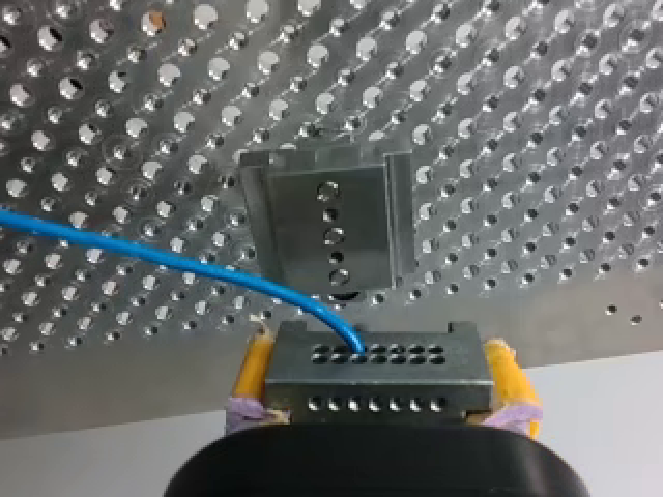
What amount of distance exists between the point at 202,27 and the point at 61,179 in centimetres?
9.6

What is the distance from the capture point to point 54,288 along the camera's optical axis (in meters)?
0.318

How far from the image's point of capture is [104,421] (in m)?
0.373

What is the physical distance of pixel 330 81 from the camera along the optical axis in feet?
0.857

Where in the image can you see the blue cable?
(135, 249)

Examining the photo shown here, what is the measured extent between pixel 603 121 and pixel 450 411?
20.4 cm

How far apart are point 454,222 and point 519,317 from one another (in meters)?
0.076

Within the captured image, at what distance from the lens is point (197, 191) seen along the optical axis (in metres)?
0.289

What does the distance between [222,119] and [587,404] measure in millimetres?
567

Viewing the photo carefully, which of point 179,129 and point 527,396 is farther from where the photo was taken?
point 179,129

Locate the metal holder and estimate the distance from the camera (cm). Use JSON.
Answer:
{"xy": [330, 226], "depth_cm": 16.6}

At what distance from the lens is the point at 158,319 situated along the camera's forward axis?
0.331 metres

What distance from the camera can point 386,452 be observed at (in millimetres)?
85

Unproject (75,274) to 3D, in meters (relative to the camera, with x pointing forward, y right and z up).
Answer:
(0.313, -0.124, -0.013)

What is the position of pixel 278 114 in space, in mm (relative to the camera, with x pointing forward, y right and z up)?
(269, -22, 57)

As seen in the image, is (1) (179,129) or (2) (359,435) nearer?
(2) (359,435)

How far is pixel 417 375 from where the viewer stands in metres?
0.119

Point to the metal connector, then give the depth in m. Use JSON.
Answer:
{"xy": [376, 384], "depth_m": 0.118}

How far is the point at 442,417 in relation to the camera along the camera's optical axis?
12.0 centimetres

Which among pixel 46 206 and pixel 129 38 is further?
pixel 46 206
